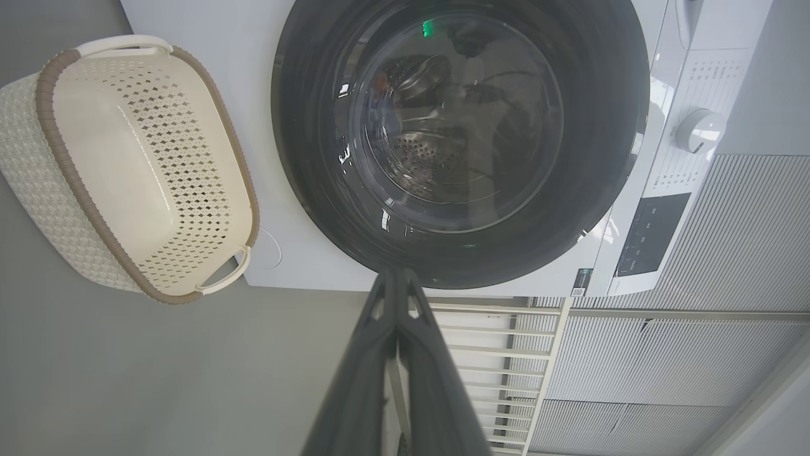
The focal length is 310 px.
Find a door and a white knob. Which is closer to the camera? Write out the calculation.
Door: pixel (304, 159), depth ≈ 42.3 cm
White knob: pixel (699, 129), depth ≈ 34.8 cm
Comparison: 34.8 < 42.3
Answer: white knob
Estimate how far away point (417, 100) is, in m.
0.434
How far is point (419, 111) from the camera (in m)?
0.440
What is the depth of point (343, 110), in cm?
42.2
